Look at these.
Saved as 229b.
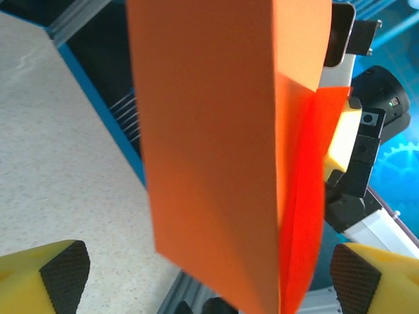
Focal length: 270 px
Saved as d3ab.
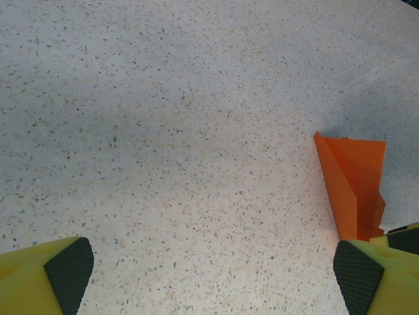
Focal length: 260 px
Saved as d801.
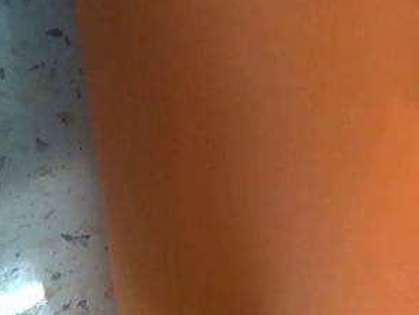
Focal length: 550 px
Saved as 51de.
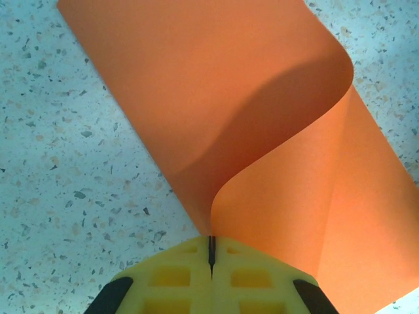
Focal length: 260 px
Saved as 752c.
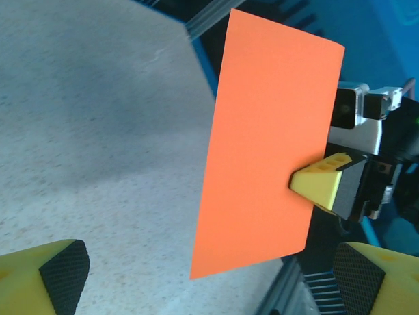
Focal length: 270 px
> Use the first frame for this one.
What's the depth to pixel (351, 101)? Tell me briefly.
Pixel (351, 101) lies at roughly 0.155 m from the camera.
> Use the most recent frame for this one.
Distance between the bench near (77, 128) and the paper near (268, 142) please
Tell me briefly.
The straight-line distance between the bench near (77, 128) and the paper near (268, 142) is 0.276 m.
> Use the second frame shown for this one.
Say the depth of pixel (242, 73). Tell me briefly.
Pixel (242, 73) is at a depth of 0.317 m.
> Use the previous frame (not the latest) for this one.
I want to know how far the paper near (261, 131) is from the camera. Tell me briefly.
The distance from the camera to the paper near (261, 131) is 0.112 m.
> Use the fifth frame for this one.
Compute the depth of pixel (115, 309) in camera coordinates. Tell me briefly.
The distance between the lens and pixel (115, 309) is 0.313 m.
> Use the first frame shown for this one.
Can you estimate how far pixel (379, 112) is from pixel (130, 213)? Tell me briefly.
In the real scene, pixel (130, 213) and pixel (379, 112) are separated by 0.519 m, point to point.
